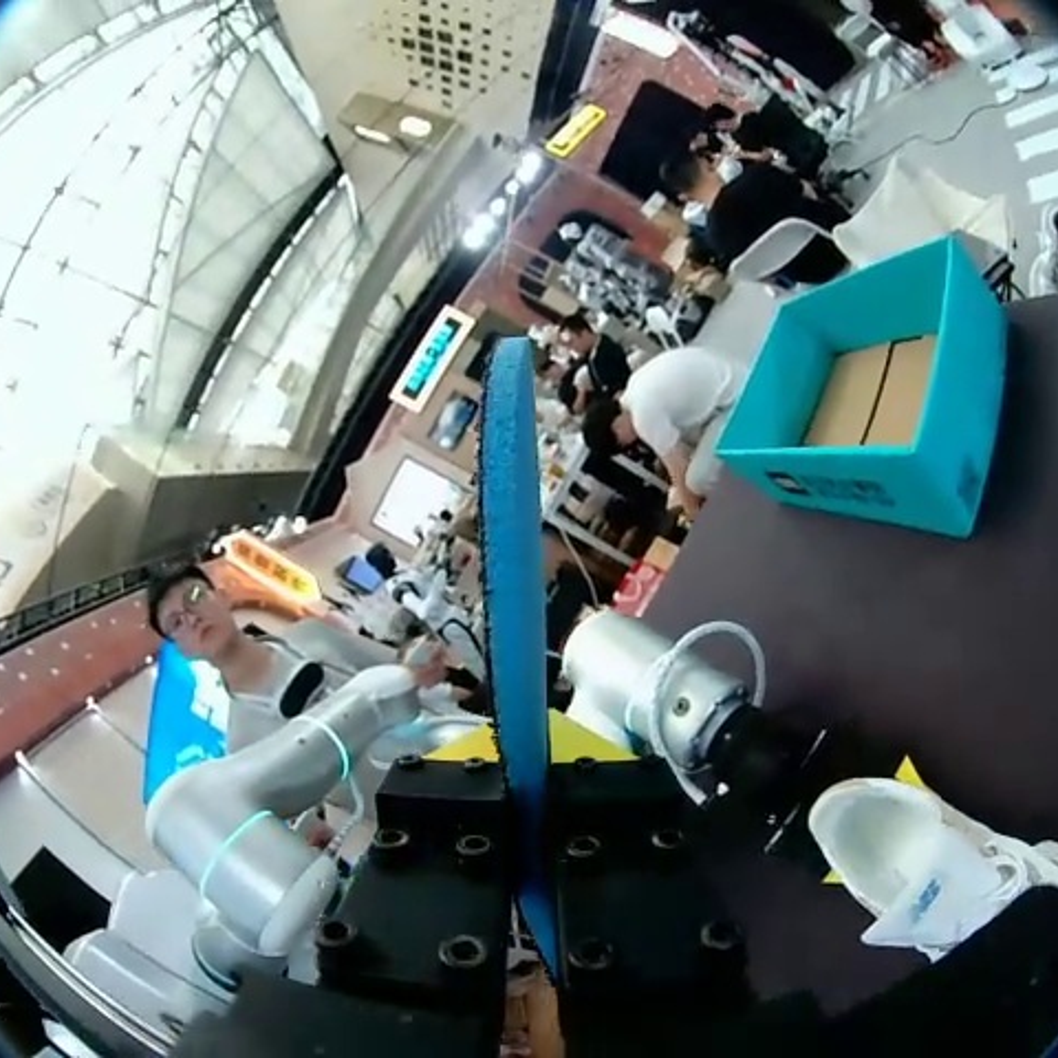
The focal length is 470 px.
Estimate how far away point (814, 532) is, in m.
0.542
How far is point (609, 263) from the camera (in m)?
3.914
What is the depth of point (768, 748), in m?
0.301
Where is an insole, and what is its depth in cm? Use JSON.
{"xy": [512, 660], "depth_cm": 8.1}
